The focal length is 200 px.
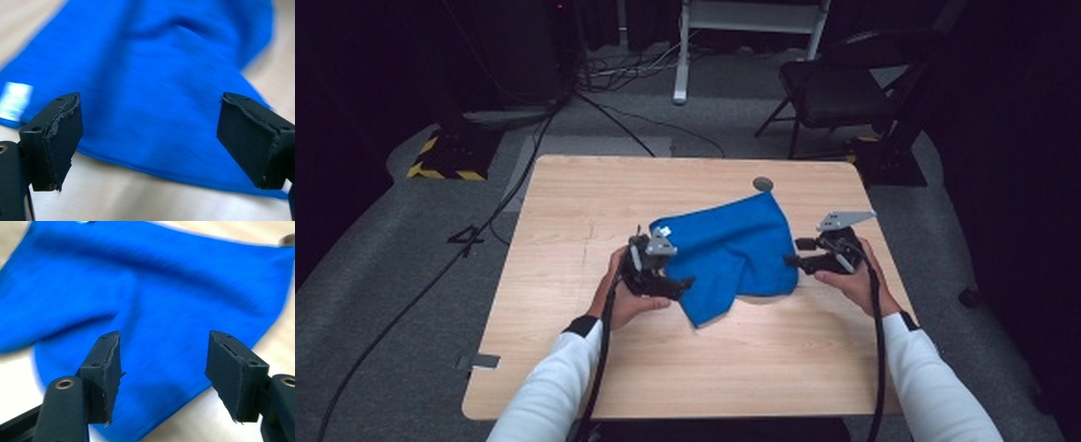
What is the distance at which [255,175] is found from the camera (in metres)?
0.083

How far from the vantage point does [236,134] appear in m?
0.094

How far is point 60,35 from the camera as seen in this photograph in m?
0.215

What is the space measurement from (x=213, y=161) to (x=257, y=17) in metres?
0.190

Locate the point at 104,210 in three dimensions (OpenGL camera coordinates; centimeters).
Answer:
(-2.9, -6.8, -13.5)

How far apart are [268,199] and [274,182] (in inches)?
3.29

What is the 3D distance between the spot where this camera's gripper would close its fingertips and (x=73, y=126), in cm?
3.9

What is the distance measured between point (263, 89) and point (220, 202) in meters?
0.116

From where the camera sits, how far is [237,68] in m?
0.204

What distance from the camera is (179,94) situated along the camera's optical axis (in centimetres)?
18.5

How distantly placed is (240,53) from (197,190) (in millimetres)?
150

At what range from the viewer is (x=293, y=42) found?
230mm

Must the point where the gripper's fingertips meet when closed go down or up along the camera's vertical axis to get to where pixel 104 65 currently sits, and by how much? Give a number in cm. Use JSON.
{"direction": "up", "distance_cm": 4.0}

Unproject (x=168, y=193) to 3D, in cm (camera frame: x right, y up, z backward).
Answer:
(1.5, -5.9, -14.3)

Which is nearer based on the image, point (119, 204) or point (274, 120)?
point (274, 120)

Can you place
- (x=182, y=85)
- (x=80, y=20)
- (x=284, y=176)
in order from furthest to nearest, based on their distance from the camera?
1. (x=80, y=20)
2. (x=182, y=85)
3. (x=284, y=176)

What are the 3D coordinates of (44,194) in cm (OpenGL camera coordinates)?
(-7.3, -6.0, -13.7)

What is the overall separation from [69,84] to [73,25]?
3.34 inches

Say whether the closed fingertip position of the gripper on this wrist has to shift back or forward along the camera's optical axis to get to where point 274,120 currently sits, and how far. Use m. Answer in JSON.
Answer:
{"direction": "back", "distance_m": 0.029}

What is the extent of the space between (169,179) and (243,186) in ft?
0.176

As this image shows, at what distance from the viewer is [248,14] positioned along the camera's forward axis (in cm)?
24.3

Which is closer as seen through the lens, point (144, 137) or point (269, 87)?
point (144, 137)

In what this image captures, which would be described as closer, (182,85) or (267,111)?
(267,111)

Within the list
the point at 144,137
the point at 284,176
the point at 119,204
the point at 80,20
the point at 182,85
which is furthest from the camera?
the point at 80,20

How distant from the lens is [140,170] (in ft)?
0.487

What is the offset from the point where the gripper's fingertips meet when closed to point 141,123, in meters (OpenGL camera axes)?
(-0.004, -0.016, -0.060)

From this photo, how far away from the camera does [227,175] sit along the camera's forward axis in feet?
0.494
